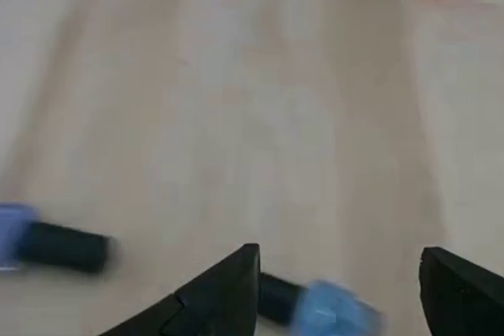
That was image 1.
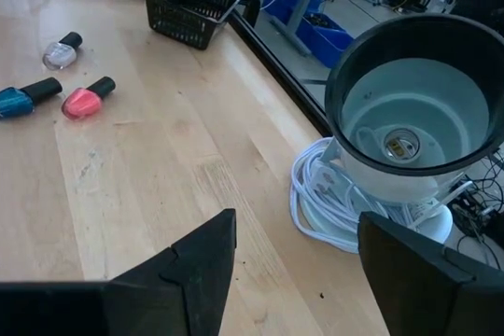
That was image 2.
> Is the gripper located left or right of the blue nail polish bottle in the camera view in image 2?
Right.
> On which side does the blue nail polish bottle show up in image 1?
Right.
